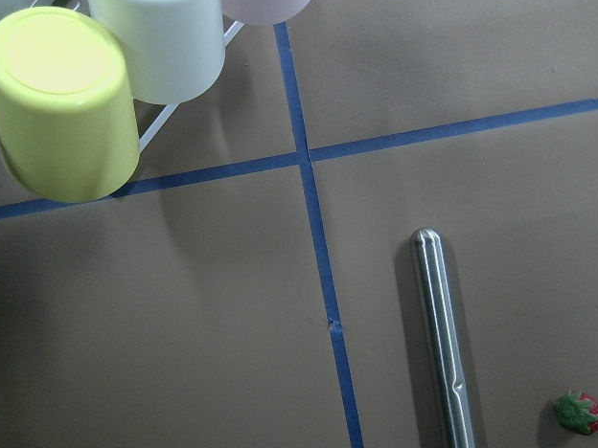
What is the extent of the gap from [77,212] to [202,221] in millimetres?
97

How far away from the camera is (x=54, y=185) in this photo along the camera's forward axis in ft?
0.774

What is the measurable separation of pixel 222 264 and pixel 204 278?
0.69 inches

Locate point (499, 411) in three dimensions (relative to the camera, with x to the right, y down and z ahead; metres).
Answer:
(0.157, 0.147, 0.347)

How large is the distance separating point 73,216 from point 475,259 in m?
0.314

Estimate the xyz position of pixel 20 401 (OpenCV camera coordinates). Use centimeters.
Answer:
(-21.6, 13.8, 34.1)

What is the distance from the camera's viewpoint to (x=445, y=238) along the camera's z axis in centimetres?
34.8

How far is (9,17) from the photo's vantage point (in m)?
0.193

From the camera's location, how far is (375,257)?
347 mm

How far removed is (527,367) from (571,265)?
0.284ft

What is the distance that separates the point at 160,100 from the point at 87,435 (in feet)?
0.865

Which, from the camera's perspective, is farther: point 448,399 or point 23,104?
point 448,399

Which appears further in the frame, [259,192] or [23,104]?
[259,192]

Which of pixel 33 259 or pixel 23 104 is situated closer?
pixel 23 104

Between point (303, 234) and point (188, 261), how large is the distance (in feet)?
0.300

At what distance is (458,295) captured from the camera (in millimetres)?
347

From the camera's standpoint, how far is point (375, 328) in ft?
1.135

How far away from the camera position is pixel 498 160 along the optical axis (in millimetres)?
349

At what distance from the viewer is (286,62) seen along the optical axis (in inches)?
13.65

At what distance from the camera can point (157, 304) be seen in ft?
1.127

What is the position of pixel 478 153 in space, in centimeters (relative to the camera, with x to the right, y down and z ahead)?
(14.0, -5.5, 34.9)
